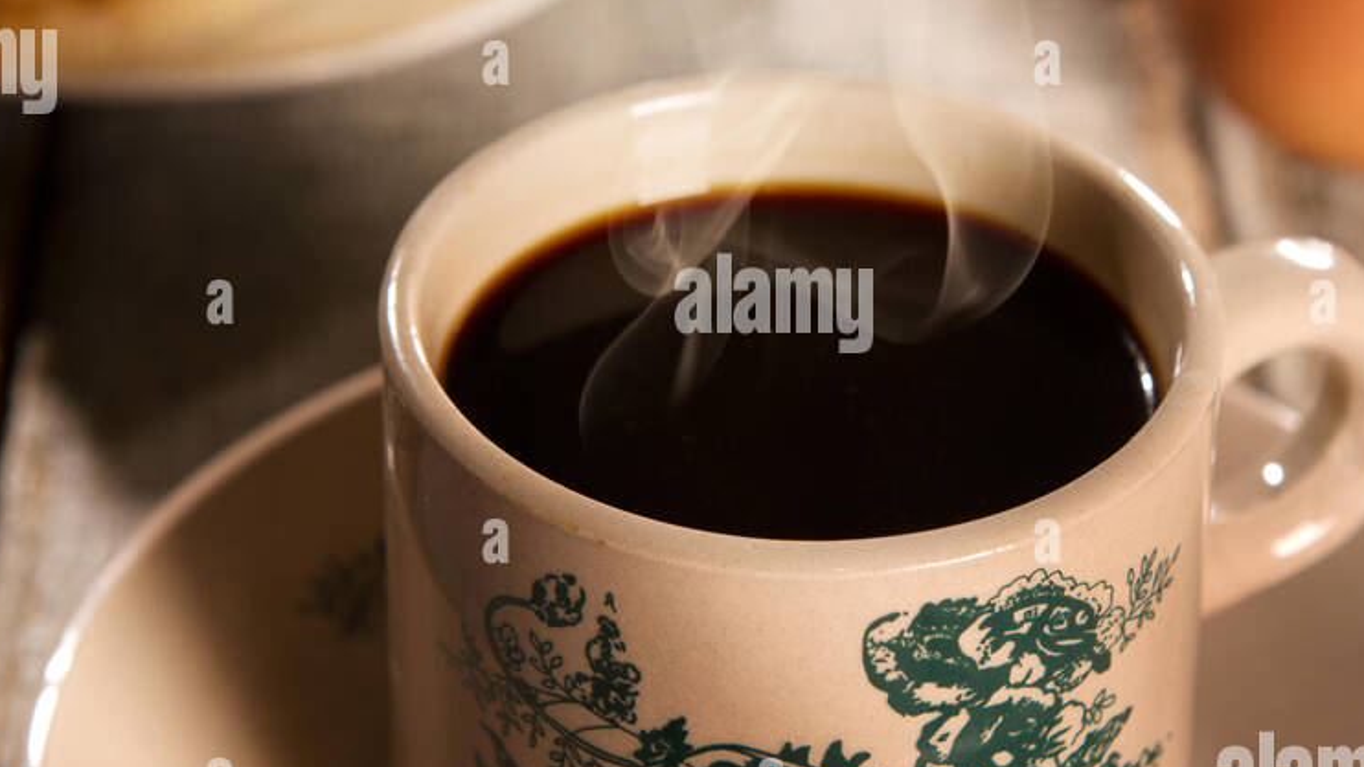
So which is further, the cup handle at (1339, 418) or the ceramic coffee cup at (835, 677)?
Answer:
The cup handle.
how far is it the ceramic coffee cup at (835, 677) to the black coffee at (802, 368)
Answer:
4.5 centimetres.
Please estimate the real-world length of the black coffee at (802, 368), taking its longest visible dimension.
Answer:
7.1 centimetres.
